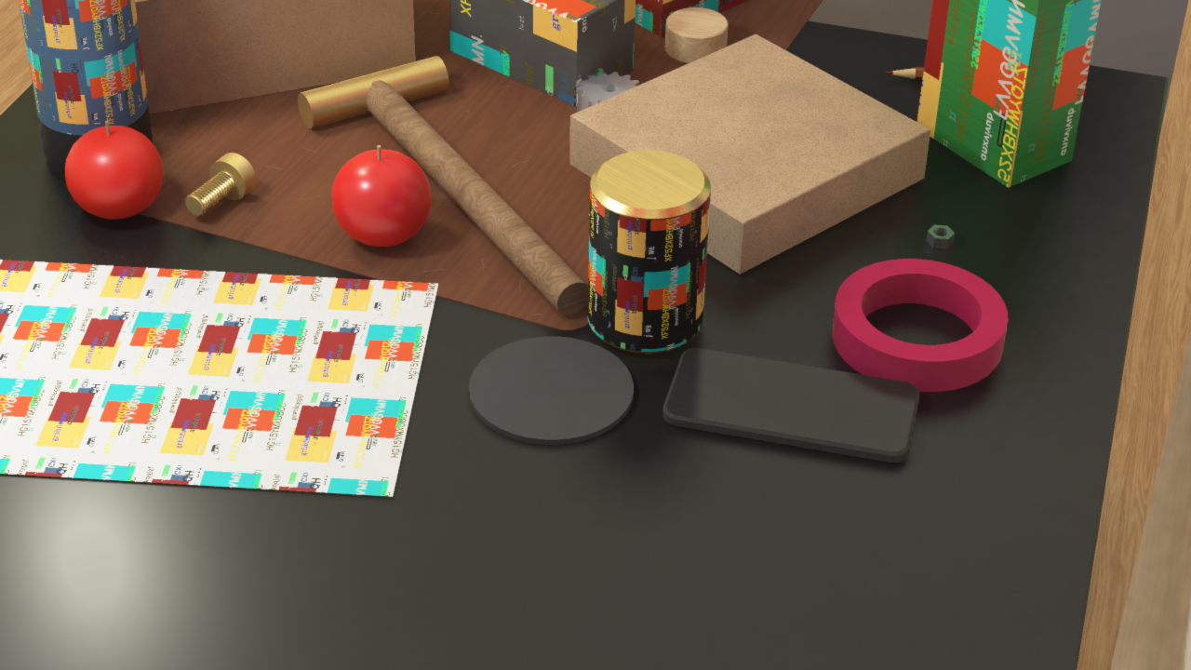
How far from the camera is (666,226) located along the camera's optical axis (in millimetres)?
1272

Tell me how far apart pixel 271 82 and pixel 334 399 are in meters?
0.368

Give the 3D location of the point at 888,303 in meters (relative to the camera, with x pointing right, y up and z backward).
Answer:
(0.191, 0.020, -1.381)

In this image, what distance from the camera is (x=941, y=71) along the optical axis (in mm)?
1512

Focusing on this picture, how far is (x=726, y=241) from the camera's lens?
140.2 cm

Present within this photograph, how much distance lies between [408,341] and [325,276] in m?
0.093

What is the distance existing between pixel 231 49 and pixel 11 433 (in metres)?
0.396

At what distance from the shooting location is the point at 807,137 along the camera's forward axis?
1464 mm

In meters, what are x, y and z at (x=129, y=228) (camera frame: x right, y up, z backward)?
(-0.316, 0.072, -1.437)

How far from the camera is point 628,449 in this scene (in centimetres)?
126.3

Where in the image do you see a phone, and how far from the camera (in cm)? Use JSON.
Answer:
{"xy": [793, 405], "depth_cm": 128.6}

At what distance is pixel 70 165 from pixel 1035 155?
66.7 centimetres

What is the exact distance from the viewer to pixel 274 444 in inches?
49.57

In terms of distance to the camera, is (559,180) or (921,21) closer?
(559,180)

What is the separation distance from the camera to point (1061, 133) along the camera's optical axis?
149.9cm

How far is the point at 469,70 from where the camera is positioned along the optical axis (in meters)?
1.610

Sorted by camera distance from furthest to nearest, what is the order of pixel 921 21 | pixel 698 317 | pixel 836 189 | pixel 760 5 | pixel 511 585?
pixel 921 21 → pixel 760 5 → pixel 836 189 → pixel 698 317 → pixel 511 585

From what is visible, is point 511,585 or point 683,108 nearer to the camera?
point 511,585

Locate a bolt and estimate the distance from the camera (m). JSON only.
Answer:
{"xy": [223, 183], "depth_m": 1.444}
